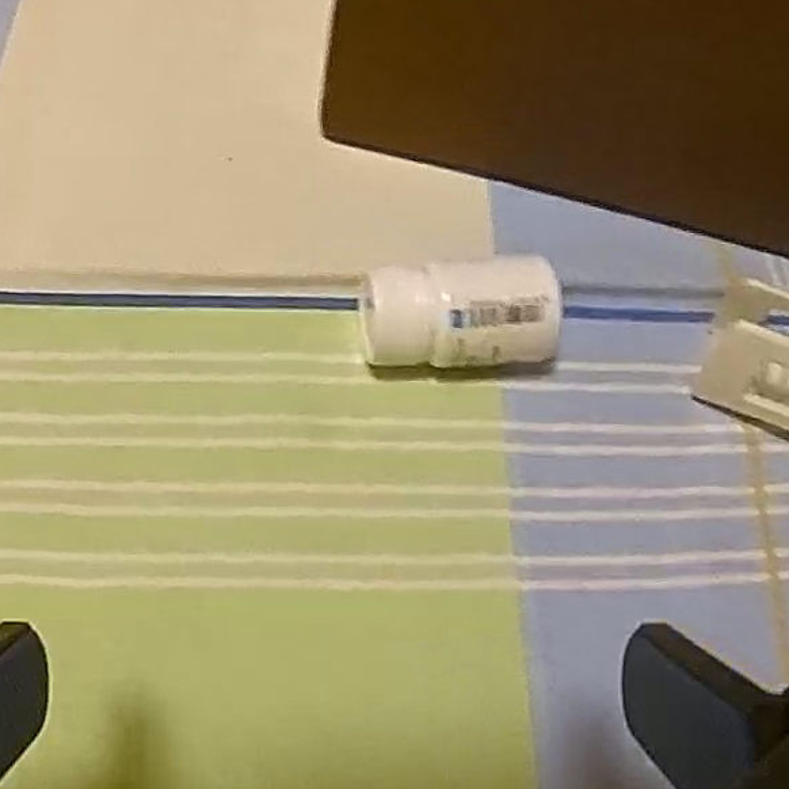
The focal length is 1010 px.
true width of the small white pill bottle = 26 mm
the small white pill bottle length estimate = 50 mm
